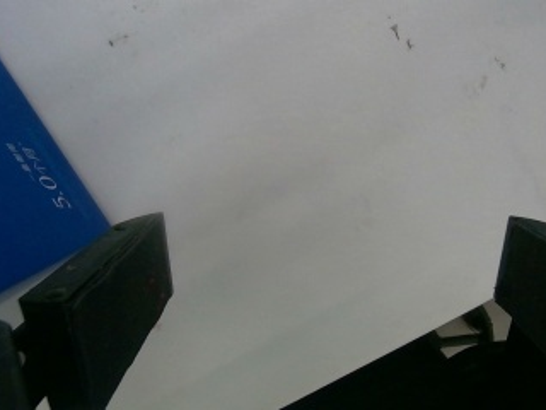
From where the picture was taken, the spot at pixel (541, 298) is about 7.7 centimeters away.
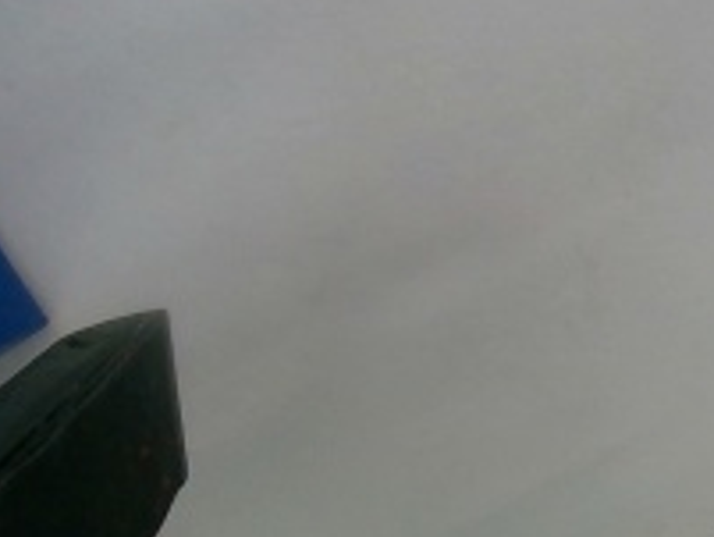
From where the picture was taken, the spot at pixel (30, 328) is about 19.2 centimeters away.
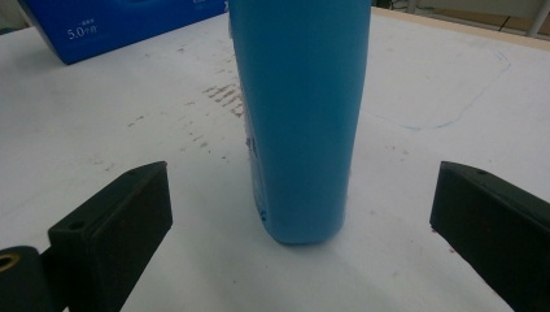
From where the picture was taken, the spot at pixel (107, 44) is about 39.6 centimeters away.
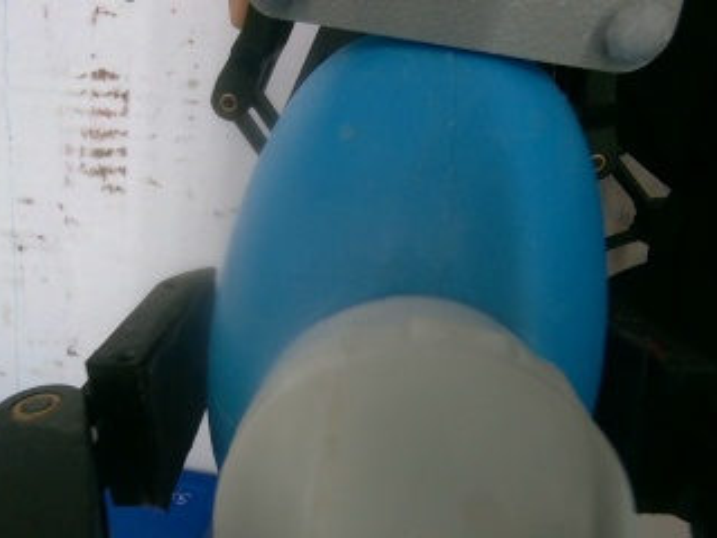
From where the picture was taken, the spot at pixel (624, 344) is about 8.7 centimeters away.
